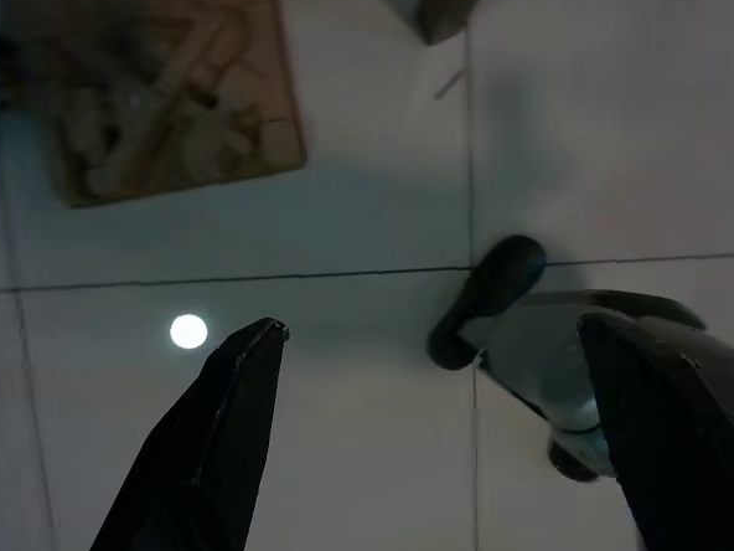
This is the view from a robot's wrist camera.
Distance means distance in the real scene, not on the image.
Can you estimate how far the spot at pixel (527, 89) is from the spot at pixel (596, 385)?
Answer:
about 0.571 metres
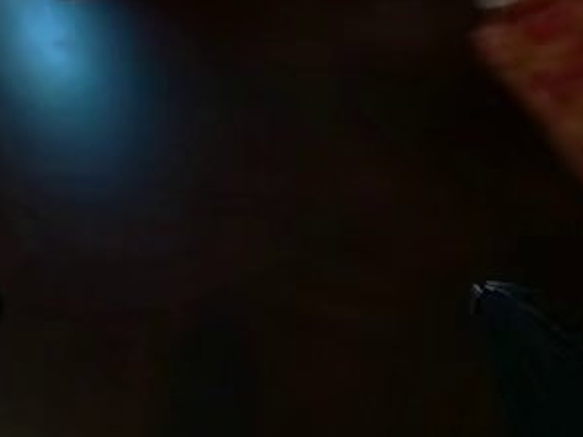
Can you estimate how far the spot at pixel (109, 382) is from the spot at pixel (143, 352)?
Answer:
about 0.011 metres
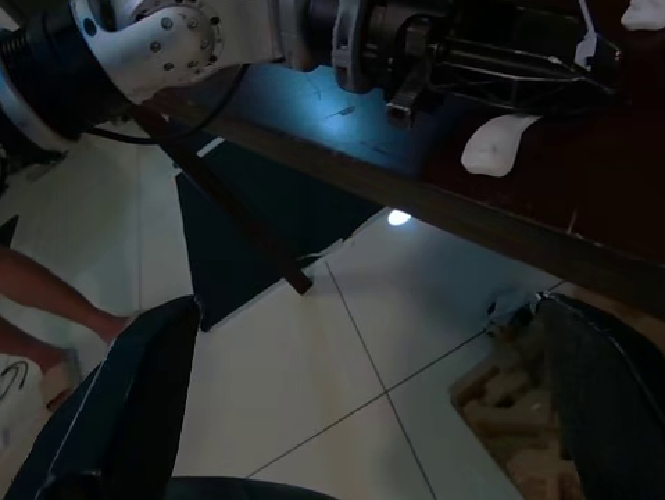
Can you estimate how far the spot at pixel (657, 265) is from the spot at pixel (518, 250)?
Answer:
about 0.071 metres
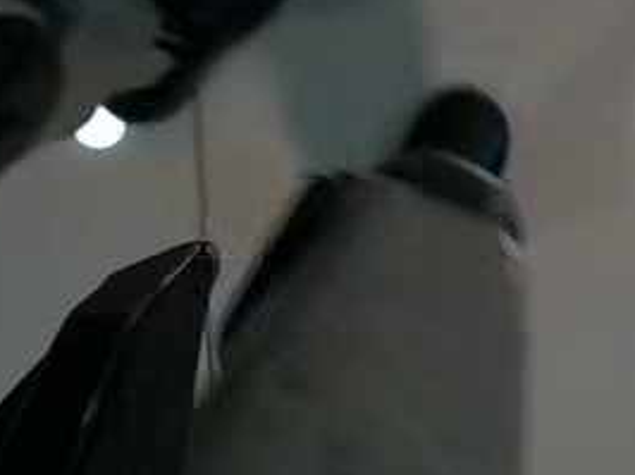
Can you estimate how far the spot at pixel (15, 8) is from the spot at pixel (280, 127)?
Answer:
about 0.366 metres
